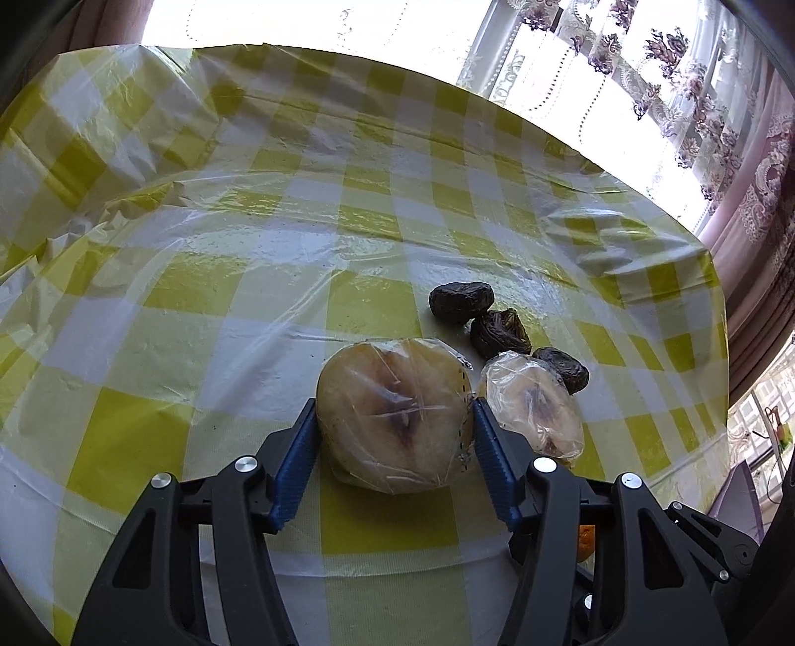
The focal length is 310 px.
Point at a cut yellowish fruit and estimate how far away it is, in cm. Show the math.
Pixel: (393, 402)
Edges: (318, 422), (469, 411)
Size in the image = √((469 − 318)² + (422 − 411)²) = 151 px
True size ≈ 5.7 cm
Distance = focal length × true size / size in the image = 310 × 5.7 / 151 = 11.7 cm
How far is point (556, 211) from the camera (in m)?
0.429
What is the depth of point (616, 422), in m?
0.187
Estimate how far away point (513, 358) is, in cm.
15.0
